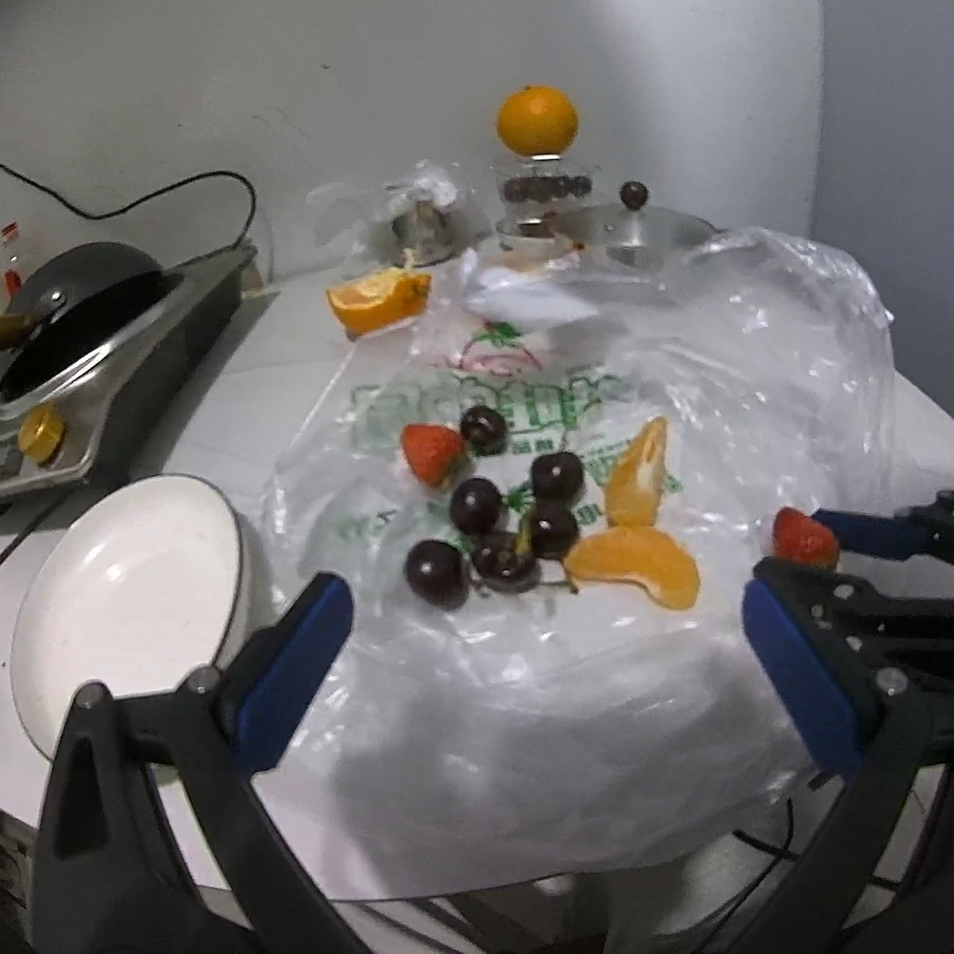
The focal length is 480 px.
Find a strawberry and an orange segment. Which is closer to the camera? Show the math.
Strawberry: pixel (433, 451), depth: about 23.7 cm
Orange segment: pixel (640, 556), depth: about 19.7 cm
Depths: 19.7 < 23.7
Answer: orange segment
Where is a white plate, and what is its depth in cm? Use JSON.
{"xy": [161, 546], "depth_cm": 20.6}
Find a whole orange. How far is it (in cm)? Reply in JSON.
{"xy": [537, 121], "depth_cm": 43.7}
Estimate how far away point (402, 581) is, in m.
0.207
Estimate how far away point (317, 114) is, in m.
0.468
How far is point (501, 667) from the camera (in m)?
0.173
